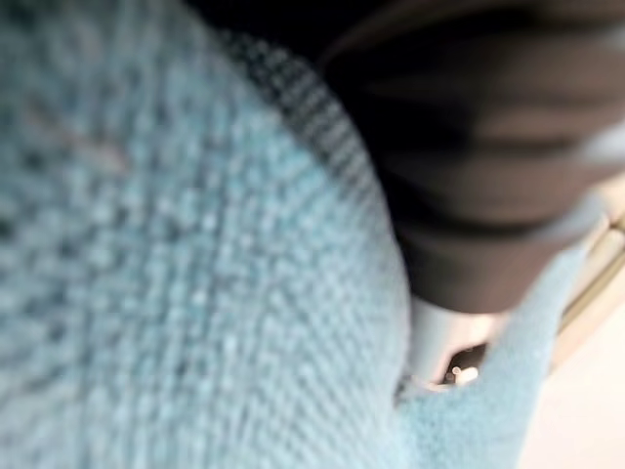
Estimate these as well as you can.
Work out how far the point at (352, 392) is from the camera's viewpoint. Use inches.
around 2.4 in
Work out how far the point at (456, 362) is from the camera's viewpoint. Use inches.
around 3.2 in
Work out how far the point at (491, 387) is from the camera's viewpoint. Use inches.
around 3.5 in
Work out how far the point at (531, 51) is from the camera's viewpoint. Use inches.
around 1.6 in
